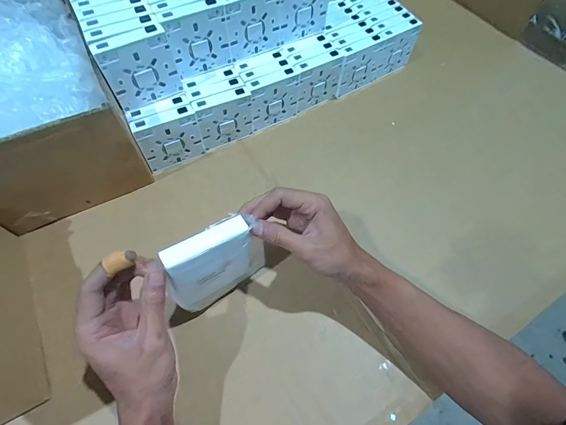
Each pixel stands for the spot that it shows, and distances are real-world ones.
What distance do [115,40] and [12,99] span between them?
0.467 feet

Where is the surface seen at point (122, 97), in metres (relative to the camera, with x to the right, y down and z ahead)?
(-0.208, -0.150, 0.416)

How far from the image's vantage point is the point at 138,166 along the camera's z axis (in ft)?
1.434

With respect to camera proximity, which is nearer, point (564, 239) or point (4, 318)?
point (4, 318)

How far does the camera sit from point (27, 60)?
40.2cm

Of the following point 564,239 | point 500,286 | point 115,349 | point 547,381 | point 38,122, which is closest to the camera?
point 115,349

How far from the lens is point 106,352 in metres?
0.254

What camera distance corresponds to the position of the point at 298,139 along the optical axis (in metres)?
0.536

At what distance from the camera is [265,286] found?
408mm

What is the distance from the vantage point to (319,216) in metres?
0.317

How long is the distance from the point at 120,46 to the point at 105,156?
0.130m

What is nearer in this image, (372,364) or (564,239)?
(372,364)

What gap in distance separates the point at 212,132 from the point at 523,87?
0.722 m

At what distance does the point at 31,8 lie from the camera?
460mm

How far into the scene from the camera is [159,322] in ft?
0.875

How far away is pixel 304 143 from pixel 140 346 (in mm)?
385

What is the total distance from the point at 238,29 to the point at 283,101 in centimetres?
12.1

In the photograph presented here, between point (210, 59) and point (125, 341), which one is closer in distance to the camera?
point (125, 341)

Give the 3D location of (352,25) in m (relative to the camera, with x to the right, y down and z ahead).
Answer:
(0.121, -0.324, 0.551)

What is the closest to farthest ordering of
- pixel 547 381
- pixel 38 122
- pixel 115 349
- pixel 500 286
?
pixel 115 349 < pixel 547 381 < pixel 38 122 < pixel 500 286

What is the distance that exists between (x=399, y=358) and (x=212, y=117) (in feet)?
1.334

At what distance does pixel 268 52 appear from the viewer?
0.509 metres

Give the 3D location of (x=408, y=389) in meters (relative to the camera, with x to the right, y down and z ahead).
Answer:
(0.142, 0.200, 0.349)
